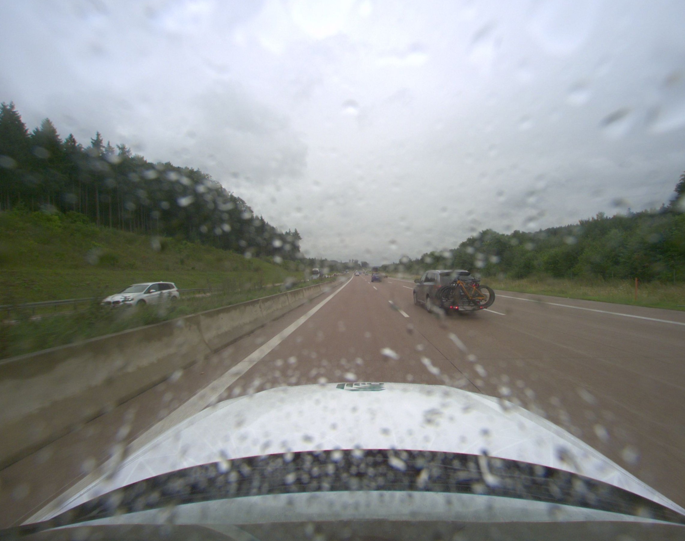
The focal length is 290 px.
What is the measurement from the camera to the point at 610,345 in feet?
18.6

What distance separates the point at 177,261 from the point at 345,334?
59.0 meters

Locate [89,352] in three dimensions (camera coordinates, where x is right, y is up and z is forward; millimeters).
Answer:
(-2906, -939, 3518)

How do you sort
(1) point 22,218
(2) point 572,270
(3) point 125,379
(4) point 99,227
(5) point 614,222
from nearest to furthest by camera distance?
1. (3) point 125,379
2. (2) point 572,270
3. (1) point 22,218
4. (4) point 99,227
5. (5) point 614,222

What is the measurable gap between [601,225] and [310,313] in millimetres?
81795

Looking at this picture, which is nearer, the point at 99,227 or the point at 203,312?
the point at 203,312

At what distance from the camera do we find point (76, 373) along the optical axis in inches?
131

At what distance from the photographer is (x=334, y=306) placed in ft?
45.9

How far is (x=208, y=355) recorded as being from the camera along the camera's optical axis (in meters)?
5.63

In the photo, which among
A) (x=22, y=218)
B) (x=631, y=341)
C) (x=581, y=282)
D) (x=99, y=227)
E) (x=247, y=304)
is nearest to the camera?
(x=631, y=341)

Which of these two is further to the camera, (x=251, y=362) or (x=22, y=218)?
(x=22, y=218)

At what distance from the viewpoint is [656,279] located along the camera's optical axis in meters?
21.8

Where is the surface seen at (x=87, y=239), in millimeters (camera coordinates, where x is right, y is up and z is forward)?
(-37458, 4552, 44967)

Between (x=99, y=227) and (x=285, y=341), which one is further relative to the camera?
(x=99, y=227)

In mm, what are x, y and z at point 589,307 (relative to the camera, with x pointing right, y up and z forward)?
(10019, -1495, 11327)

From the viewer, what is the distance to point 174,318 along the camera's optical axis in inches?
206

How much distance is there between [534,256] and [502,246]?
82.0ft

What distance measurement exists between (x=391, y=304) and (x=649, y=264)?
87.1 feet

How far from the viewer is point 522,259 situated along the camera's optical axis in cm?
4810

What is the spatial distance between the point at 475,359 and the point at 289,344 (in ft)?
12.5

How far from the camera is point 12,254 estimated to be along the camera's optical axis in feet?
102

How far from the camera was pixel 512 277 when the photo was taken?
47597mm

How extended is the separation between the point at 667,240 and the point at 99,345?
36.6 metres
